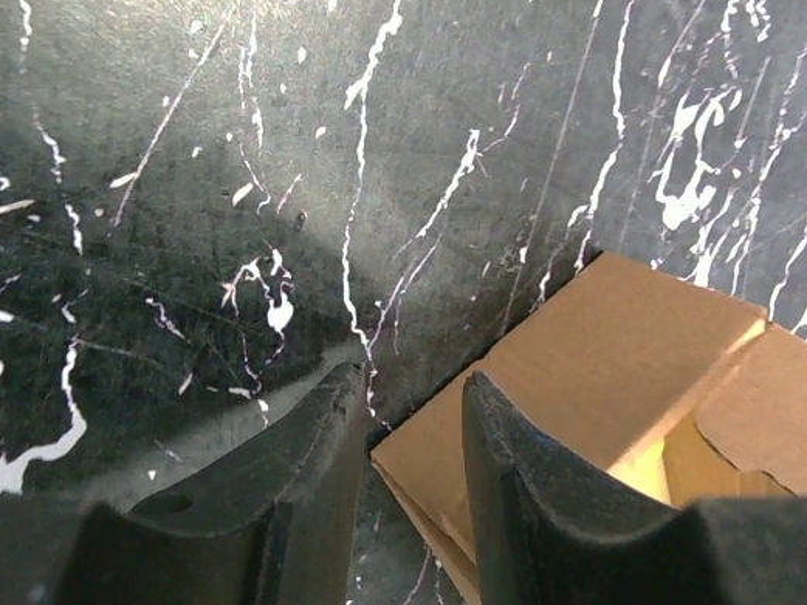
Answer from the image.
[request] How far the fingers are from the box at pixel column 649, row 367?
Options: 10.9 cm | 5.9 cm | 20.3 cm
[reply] 5.9 cm
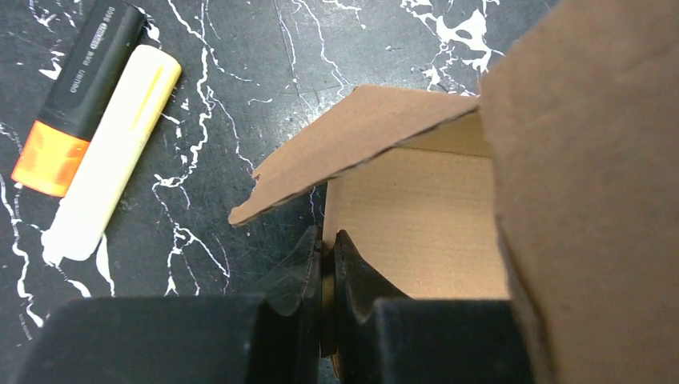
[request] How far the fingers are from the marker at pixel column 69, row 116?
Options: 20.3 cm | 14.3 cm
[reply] 14.3 cm
